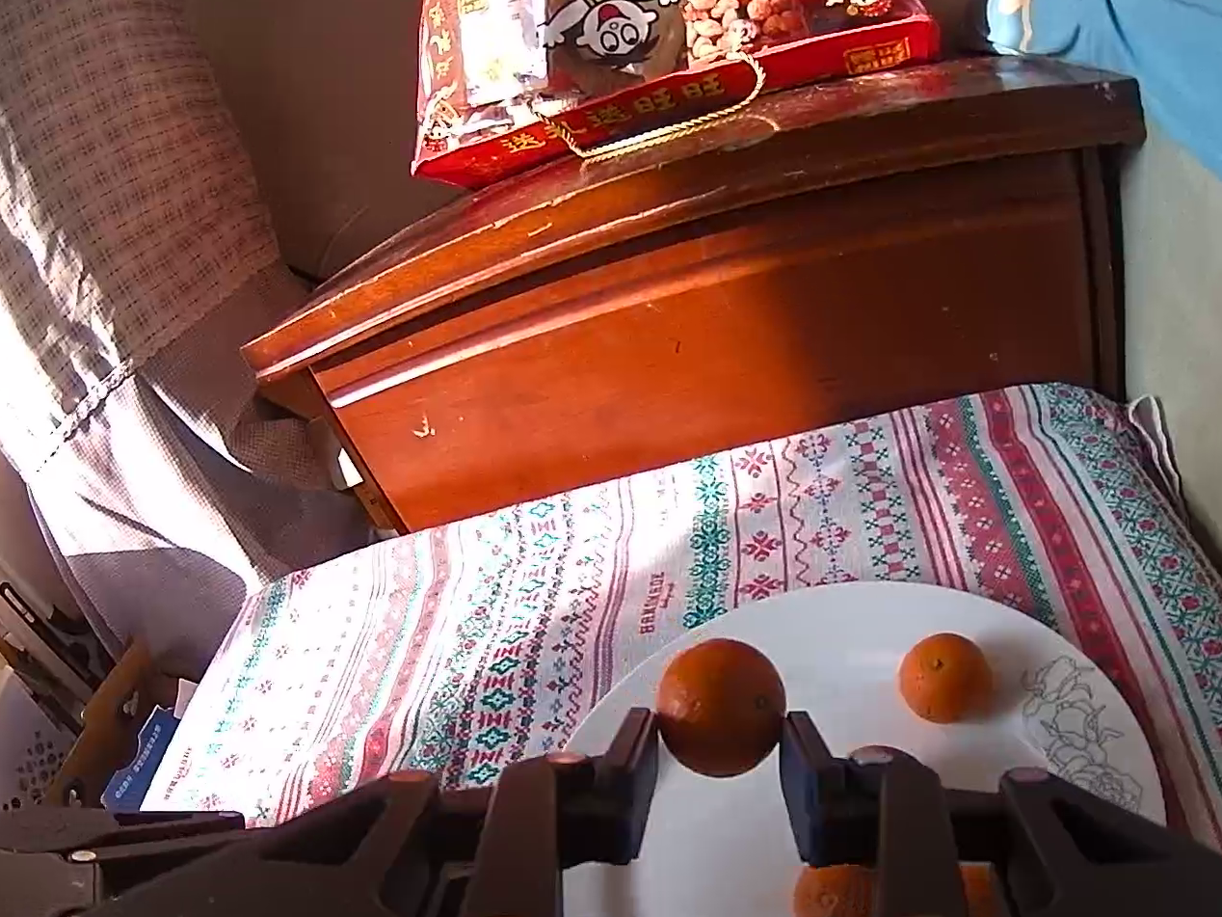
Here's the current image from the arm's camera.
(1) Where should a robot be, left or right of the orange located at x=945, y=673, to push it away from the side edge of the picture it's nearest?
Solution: right
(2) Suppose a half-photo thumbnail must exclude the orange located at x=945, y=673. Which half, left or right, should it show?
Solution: left
